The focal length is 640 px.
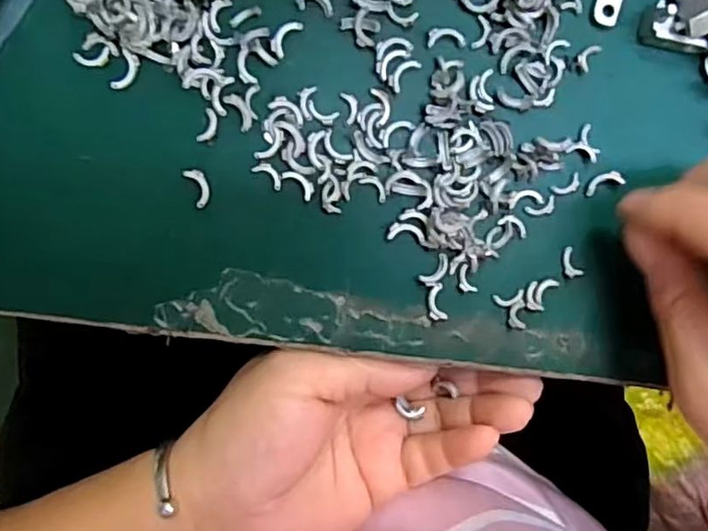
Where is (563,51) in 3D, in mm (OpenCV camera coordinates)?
(73, -75, 222)

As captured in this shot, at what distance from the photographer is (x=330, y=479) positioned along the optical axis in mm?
244

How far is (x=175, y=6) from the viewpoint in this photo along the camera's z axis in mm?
204

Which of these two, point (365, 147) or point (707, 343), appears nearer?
point (707, 343)

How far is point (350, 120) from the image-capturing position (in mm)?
218

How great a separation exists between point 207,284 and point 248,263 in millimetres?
16

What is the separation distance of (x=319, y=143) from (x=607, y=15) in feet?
0.362

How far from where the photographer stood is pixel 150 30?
0.676 feet

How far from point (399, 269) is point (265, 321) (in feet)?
0.167

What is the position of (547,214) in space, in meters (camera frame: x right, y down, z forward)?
(0.069, -0.018, 0.227)

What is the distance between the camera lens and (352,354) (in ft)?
0.754

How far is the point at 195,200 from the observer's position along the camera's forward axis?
21.6cm

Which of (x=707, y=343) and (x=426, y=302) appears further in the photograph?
(x=426, y=302)

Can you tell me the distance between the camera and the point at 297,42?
0.215 metres

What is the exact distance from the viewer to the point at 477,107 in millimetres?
221

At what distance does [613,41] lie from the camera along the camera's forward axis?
8.80 inches

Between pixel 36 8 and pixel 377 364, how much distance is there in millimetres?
165

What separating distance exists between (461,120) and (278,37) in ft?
0.223

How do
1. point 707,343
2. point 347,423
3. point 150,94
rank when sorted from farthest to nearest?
point 347,423 → point 150,94 → point 707,343

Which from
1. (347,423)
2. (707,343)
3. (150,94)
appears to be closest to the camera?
(707,343)

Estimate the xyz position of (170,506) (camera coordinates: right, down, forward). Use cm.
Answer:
(-6.4, 8.4, 22.3)

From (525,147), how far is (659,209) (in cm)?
5.2
